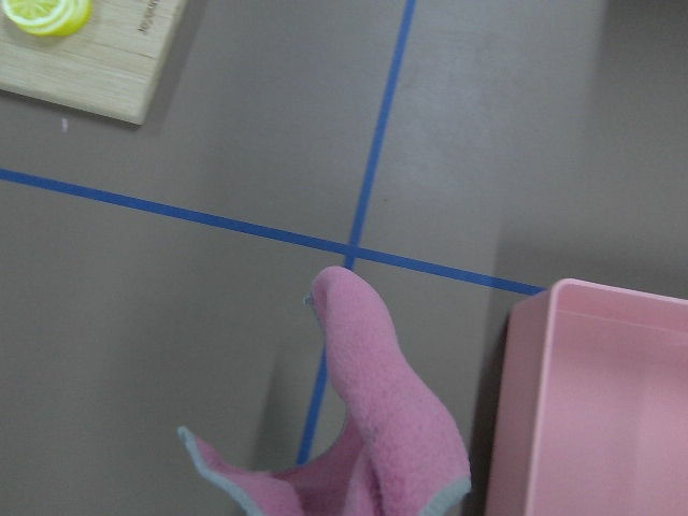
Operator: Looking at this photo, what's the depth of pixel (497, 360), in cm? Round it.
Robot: It's roughly 47 centimeters from the lens.
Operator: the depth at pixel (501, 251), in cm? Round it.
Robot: Pixel (501, 251) sits about 49 centimeters away.
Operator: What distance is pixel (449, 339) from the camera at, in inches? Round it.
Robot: About 18 inches.
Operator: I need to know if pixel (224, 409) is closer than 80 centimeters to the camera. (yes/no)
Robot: Yes
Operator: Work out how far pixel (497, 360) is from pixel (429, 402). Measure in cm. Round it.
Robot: Roughly 31 centimeters in a straight line.
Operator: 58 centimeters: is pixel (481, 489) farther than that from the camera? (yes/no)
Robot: No
